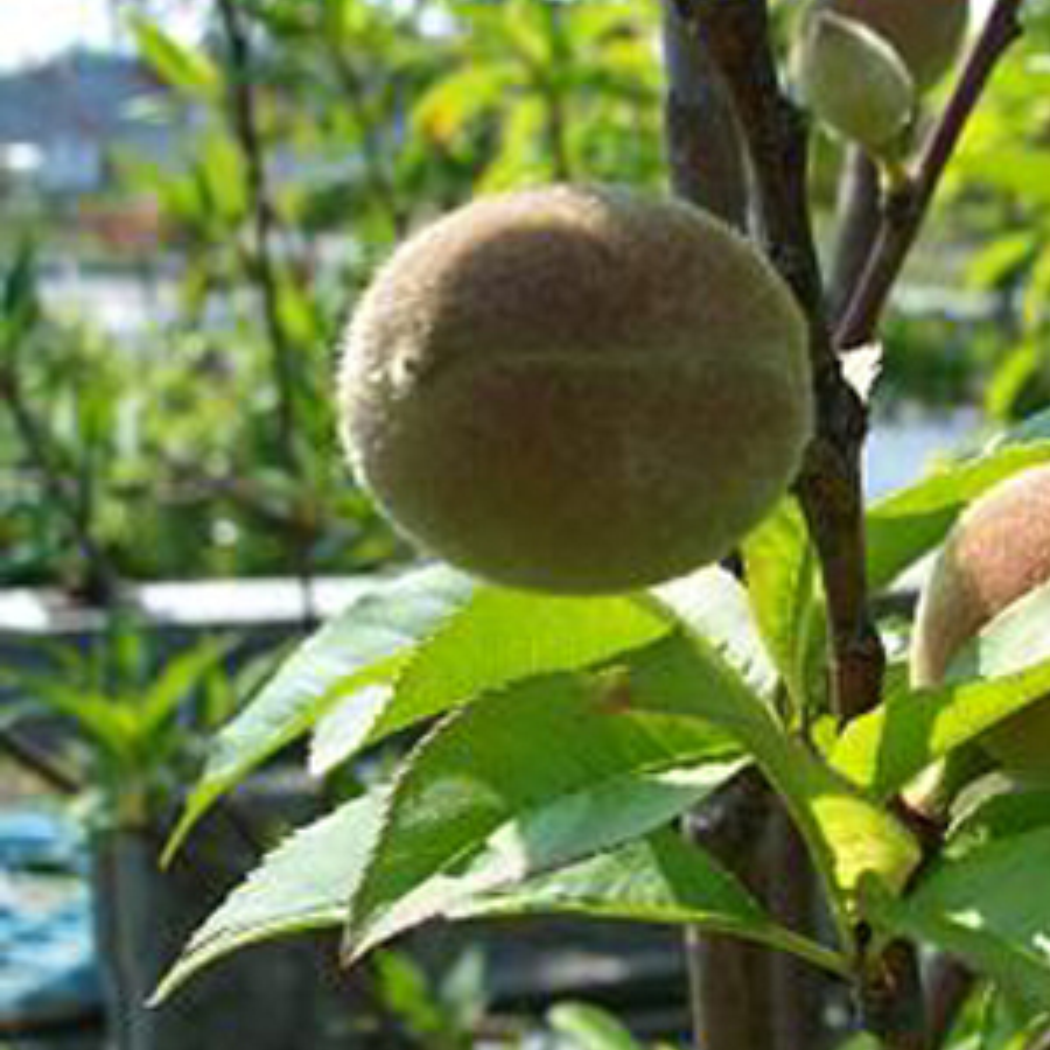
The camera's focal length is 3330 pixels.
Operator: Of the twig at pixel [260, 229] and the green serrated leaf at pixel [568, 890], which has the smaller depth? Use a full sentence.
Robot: Depth-wise, of the twig at pixel [260, 229] and the green serrated leaf at pixel [568, 890], the nearer is the green serrated leaf.
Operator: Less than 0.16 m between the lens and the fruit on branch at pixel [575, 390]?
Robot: No
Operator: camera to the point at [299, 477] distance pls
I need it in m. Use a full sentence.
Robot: The point at [299, 477] is at a depth of 0.815 m.
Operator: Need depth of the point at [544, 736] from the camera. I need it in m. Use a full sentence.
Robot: Relative to the camera, the point at [544, 736] sits at a depth of 0.307 m.
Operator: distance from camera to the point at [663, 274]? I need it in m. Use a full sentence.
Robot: The estimated depth of the point at [663, 274] from the camera is 0.282 m.
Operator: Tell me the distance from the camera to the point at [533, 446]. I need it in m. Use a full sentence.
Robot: Measured from the camera, the point at [533, 446] is 0.279 m away.
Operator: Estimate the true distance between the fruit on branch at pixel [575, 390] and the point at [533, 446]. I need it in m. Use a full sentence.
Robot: The distance of the fruit on branch at pixel [575, 390] from the point at [533, 446] is about 0.006 m.
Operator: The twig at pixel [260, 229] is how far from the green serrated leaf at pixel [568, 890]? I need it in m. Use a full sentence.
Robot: In the real scene, the green serrated leaf at pixel [568, 890] and the twig at pixel [260, 229] are separated by 0.423 m, point to point.
